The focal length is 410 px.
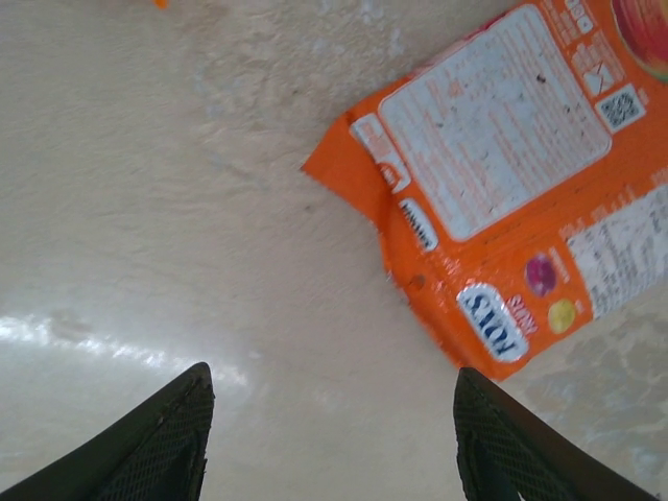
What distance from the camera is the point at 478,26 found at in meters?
0.149

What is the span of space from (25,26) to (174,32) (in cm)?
4.8

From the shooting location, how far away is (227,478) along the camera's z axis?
0.651 feet

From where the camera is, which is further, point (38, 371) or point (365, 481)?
point (365, 481)

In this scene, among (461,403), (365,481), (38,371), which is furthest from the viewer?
(365,481)

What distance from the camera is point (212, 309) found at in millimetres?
172

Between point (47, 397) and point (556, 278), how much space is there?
0.215 metres

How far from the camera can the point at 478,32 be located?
13.7 centimetres

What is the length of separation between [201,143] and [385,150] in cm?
6.8

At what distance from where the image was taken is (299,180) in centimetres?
16.0

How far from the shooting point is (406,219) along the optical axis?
0.500 feet

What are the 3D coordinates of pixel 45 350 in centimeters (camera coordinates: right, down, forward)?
(-11.9, 4.2, 16.9)

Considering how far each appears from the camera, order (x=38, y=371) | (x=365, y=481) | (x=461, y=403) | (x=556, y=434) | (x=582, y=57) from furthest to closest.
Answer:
(x=365, y=481) > (x=38, y=371) > (x=582, y=57) > (x=461, y=403) > (x=556, y=434)

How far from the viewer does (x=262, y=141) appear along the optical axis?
15.4 centimetres

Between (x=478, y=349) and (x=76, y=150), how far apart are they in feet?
0.572

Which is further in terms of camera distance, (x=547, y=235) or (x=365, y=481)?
(x=365, y=481)

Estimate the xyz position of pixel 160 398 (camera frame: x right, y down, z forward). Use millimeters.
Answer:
(-32, 28, 77)

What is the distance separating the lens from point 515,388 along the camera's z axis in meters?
0.200

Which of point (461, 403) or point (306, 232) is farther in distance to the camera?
point (306, 232)

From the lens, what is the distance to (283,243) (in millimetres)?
166

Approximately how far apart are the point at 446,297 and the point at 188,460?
0.110 meters

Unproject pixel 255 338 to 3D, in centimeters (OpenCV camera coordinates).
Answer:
(-3.3, 3.9, 17.8)

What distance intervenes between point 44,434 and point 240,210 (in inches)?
5.33
